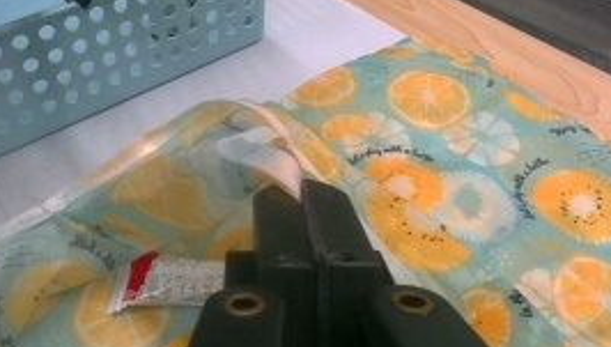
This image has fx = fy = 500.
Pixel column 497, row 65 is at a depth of 0.400 m.
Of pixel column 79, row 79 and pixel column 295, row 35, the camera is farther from pixel column 295, row 35.
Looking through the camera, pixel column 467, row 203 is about 0.278 m away.
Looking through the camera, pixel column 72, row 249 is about 0.221 m away.
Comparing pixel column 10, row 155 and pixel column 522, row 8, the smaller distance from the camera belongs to pixel column 10, row 155.
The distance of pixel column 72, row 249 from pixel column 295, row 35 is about 0.238 m.
